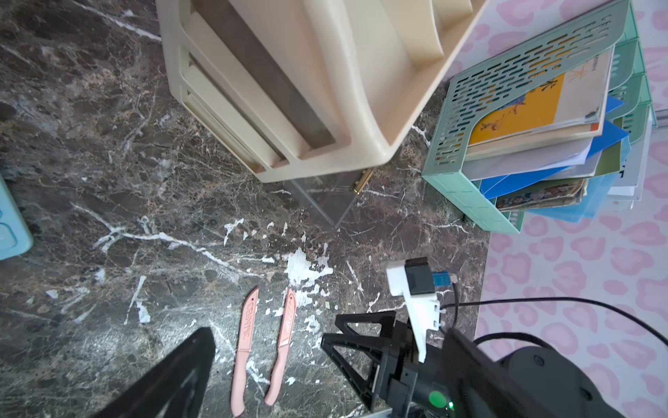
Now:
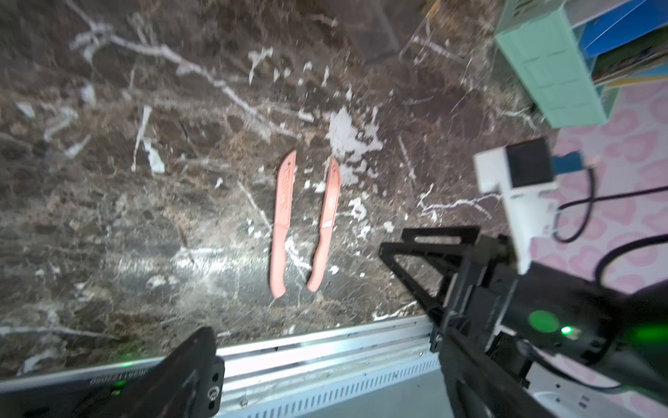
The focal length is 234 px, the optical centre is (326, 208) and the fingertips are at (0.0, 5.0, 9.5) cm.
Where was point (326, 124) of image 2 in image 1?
[285, 262]
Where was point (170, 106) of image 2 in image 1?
[160, 272]
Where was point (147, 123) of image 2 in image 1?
[141, 288]
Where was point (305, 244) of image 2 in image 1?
[265, 361]
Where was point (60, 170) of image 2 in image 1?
[68, 334]
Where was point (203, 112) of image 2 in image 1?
[185, 272]
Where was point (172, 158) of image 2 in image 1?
[157, 310]
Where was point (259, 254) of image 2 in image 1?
[223, 376]
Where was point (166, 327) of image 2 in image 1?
out of view
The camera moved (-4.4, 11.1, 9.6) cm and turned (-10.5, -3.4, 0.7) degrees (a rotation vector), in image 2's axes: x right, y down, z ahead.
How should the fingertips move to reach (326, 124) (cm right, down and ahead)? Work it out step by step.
Same point in image 1: (285, 262)
Lens distortion: small, but non-square pixels can throw off triangulation
Depth by eye: about 29.4 cm
Right of the camera: about 0.0 cm
Down from the camera: about -9.9 cm
From the fingertips = (right, down, depth) - fingertips = (0.0, -9.9, 29.4) - (0.0, 5.0, 9.5) = (0.0, -14.9, 19.9) cm
Is that point where the fingertips would close? no
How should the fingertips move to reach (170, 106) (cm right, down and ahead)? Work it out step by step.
Same point in image 1: (160, 272)
Lens distortion: small, but non-square pixels can throw off triangulation
Depth by eye: about 21.8 cm
Right of the camera: about -14.5 cm
Down from the camera: about -8.9 cm
From the fingertips = (right, down, depth) - fingertips = (-14.5, -8.9, 21.8) - (0.0, 5.0, 9.5) = (-14.5, -13.9, 12.3) cm
Is that point where the fingertips would close? no
